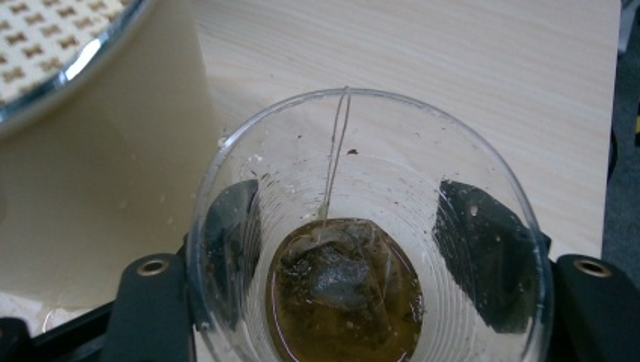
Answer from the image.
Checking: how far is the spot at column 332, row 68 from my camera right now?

27.6cm

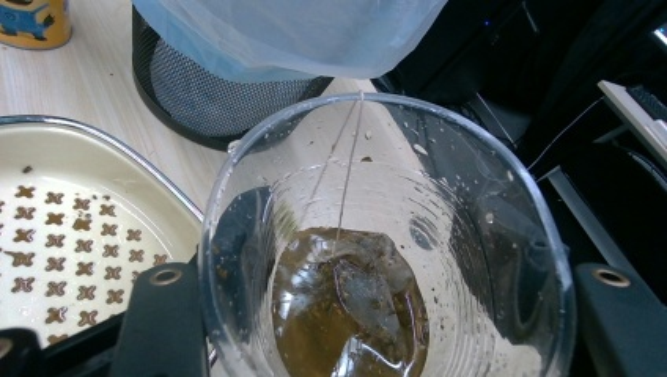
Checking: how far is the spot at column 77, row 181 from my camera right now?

17.2cm

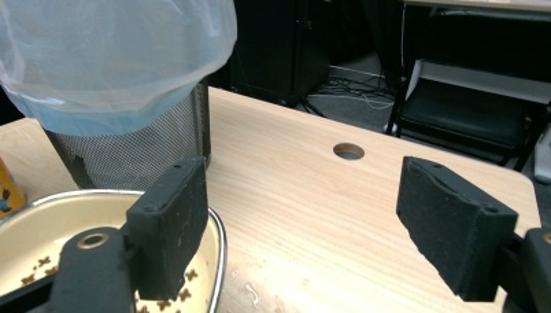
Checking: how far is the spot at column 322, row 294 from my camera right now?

27.7cm

